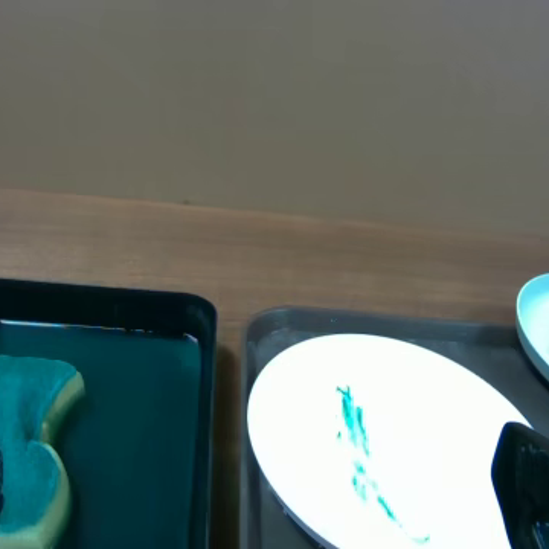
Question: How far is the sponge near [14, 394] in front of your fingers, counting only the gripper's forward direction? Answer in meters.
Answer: 0.148 meters

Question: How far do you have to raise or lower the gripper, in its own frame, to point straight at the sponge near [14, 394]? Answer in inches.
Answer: down: 4.3 inches

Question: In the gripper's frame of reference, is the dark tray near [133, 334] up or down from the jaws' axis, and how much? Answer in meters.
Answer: down: 0.135 meters

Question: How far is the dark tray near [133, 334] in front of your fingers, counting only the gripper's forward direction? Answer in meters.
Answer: 0.250 meters

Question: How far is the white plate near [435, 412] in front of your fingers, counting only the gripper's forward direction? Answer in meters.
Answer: 0.196 meters

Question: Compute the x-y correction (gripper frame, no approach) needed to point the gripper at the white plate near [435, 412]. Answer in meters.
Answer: right: 0.130 meters, down: 0.164 meters

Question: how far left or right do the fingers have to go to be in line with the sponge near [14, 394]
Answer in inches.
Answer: left: 5.1 inches

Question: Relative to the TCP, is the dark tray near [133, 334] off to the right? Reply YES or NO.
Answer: NO

